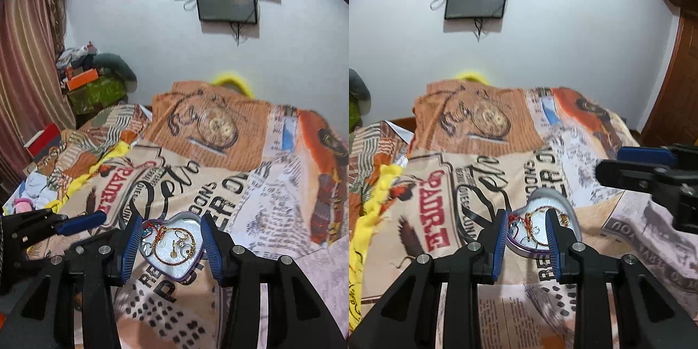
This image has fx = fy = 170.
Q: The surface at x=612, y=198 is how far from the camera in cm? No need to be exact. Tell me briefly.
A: Looks like 27cm.
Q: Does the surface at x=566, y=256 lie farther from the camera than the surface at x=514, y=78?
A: No
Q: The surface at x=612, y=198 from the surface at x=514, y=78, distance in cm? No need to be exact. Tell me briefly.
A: Best guess: 124cm.
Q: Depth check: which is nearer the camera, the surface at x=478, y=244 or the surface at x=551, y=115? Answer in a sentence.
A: It's the surface at x=478, y=244.
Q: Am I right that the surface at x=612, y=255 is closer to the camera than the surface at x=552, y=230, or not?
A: No
